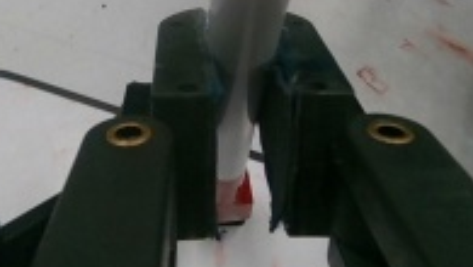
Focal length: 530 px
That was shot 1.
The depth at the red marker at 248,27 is 86 millimetres.
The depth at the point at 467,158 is 193 millimetres.
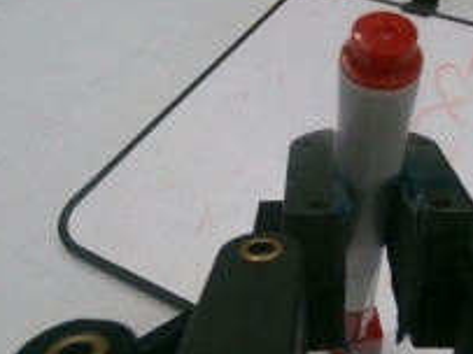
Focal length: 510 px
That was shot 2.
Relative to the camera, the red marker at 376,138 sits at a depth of 85 millimetres.
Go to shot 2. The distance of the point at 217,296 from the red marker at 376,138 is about 39 millimetres.
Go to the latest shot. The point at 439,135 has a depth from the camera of 209 millimetres.
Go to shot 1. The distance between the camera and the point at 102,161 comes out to 71 millimetres.
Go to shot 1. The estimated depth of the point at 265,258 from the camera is 161 millimetres.
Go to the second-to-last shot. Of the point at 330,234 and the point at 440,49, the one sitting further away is the point at 440,49.
